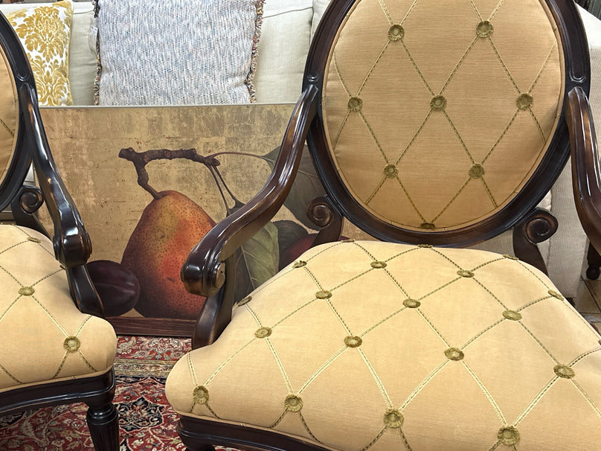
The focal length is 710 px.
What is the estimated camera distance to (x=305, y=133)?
4.70 ft

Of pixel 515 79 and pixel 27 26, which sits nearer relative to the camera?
pixel 515 79

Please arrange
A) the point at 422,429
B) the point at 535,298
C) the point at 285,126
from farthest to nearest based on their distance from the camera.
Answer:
the point at 285,126, the point at 535,298, the point at 422,429

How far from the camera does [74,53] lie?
2177mm

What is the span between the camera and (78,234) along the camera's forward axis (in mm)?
1256

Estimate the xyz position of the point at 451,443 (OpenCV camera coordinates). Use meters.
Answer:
(0.21, 0.31, 1.04)

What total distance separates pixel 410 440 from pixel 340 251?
1.48 ft

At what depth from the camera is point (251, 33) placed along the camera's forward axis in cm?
201

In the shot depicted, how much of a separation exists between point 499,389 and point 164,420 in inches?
35.3

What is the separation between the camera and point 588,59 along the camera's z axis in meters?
1.37

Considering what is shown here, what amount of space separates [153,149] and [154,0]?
1.54 ft

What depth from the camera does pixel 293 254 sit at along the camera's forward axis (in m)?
1.93

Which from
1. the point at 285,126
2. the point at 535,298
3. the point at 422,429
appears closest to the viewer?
the point at 422,429

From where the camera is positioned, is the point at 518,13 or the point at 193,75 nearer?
the point at 518,13

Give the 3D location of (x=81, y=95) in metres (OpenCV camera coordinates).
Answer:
(-0.69, -0.41, 2.17)

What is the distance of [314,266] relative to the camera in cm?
135

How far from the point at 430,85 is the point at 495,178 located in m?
0.22

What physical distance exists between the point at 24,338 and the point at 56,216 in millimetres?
245

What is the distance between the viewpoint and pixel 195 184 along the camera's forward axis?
1886 millimetres

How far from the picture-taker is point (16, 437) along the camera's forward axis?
5.26ft

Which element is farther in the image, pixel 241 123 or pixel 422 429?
pixel 241 123

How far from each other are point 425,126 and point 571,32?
11.8 inches

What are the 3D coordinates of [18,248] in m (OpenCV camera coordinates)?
(-0.59, 0.05, 1.42)
